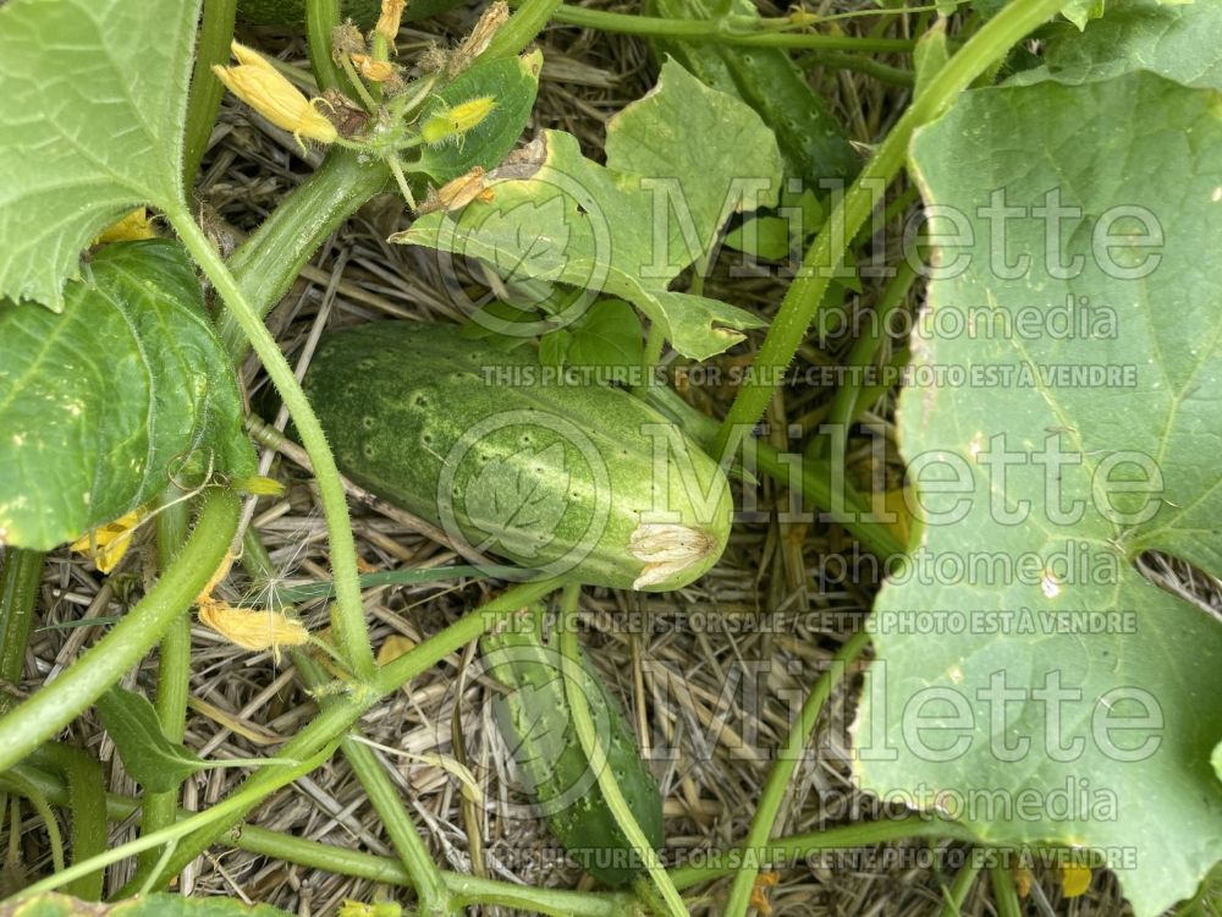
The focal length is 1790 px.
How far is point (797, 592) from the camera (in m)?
0.682
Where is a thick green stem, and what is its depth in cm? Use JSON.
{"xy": [309, 441], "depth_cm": 50.1}
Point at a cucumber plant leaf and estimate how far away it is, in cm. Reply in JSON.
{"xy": [623, 210], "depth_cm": 56.2}
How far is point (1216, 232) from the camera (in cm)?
50.7
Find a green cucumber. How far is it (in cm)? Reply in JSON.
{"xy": [518, 457], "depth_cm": 58.8}
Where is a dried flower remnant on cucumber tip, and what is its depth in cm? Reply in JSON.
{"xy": [275, 97], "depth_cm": 49.0}
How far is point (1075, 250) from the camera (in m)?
0.505
